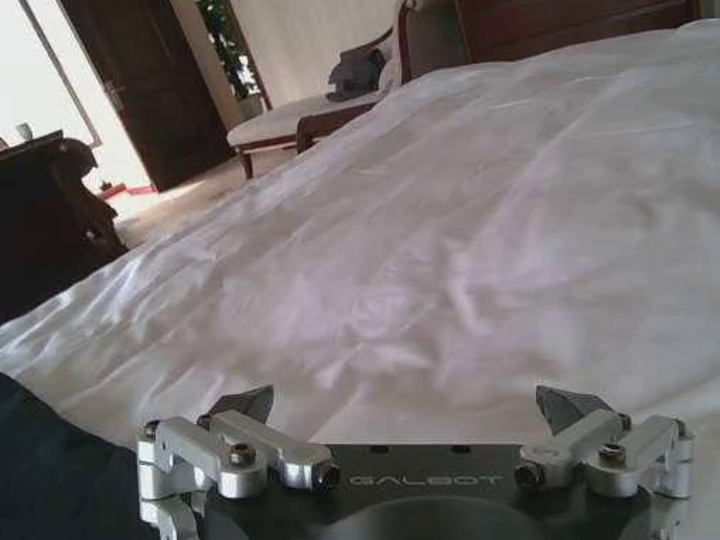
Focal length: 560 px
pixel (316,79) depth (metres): 4.28
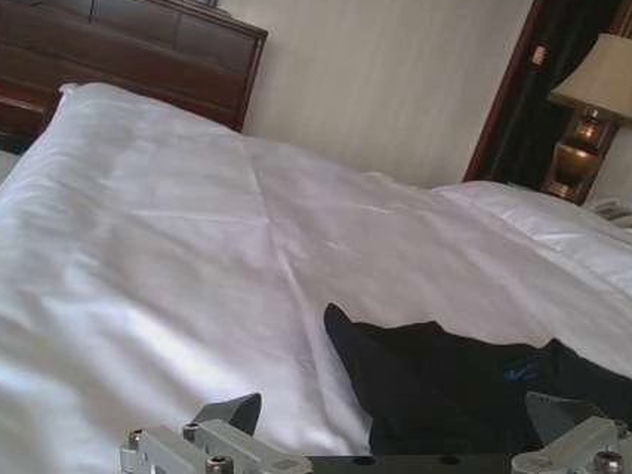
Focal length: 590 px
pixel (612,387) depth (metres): 0.64
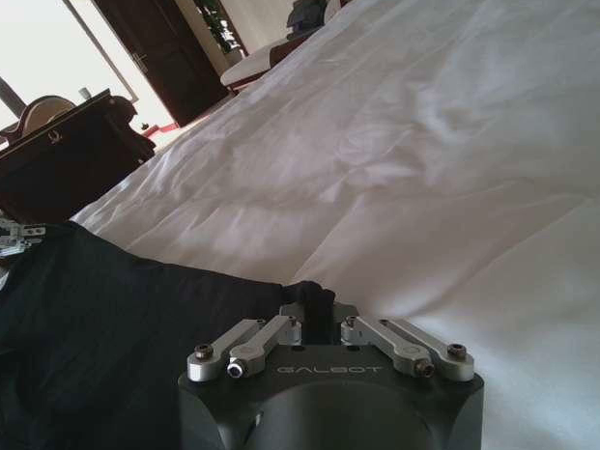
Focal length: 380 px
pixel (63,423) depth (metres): 0.26
